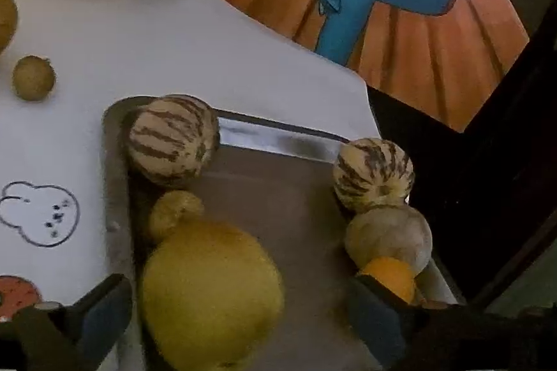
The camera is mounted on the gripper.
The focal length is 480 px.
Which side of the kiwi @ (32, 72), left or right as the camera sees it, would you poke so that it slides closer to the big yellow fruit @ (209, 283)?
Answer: left
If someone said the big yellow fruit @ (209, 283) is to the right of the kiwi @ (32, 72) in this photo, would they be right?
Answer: yes
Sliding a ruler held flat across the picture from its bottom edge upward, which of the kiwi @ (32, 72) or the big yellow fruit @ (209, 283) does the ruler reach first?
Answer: the big yellow fruit
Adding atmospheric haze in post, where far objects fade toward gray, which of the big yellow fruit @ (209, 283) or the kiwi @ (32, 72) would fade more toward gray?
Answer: the kiwi
